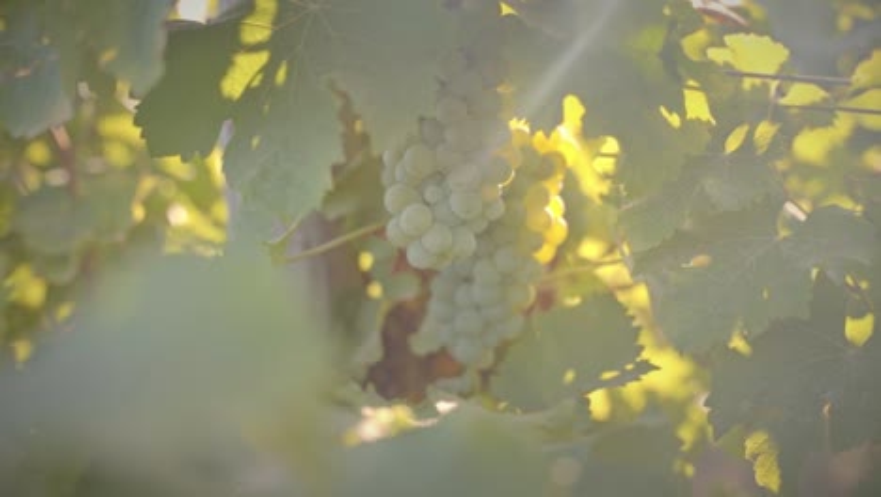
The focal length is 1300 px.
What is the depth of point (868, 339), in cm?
62.3
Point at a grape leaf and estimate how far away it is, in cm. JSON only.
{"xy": [746, 272], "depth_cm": 60.6}
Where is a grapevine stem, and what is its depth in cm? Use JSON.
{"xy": [793, 78], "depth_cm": 64.2}
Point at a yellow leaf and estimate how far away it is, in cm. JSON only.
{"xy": [750, 55], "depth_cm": 65.6}
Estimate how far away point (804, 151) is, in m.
0.72
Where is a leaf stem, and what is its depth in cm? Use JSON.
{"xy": [336, 243], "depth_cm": 67.6}
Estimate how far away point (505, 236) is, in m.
0.65
